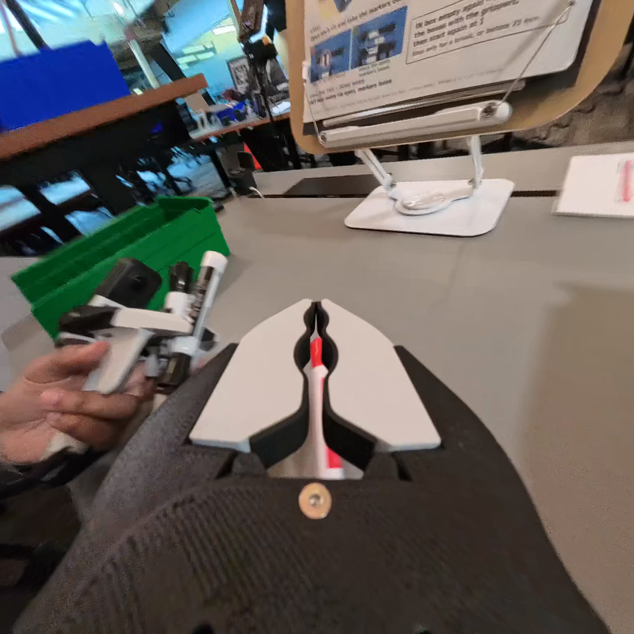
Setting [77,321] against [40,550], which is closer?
[77,321]

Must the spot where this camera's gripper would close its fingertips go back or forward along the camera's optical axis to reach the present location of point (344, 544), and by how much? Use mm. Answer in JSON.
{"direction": "back", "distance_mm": 101}

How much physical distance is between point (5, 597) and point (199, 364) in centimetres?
20.9

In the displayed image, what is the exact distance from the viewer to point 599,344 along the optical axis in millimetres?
213

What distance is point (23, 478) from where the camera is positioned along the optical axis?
20.4cm

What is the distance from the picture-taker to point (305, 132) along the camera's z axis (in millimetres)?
371

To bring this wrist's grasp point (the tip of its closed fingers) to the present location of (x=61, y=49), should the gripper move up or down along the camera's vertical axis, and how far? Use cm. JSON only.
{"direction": "up", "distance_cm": 54.1}

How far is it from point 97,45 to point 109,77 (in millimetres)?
52

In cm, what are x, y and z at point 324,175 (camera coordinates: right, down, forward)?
(2.0, -36.3, 68.5)

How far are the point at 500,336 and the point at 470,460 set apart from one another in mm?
222

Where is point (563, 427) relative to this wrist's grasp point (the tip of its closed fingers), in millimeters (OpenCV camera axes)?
(168, 82, 35)

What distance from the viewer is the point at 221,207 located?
0.705 m

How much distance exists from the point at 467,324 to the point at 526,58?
230mm

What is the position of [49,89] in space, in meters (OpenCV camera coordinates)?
(-0.560, -0.475, 0.556)

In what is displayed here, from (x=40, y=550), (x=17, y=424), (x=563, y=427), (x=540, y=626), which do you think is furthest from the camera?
(x=40, y=550)

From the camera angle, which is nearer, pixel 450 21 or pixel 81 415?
pixel 81 415

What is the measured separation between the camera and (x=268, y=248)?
0.484m

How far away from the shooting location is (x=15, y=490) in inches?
8.14

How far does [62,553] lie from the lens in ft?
0.857

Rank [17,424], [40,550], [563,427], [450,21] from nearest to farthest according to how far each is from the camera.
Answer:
[563,427] < [17,424] < [450,21] < [40,550]

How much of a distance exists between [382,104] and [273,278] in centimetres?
25.2

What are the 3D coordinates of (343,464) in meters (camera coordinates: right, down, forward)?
(0.020, 0.111, 0.201)

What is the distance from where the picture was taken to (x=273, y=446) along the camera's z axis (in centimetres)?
6.9

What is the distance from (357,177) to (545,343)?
52.6 cm

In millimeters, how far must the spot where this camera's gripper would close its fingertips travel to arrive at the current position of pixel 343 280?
221

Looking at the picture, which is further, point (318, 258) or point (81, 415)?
point (318, 258)

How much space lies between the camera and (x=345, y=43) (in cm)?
30.5
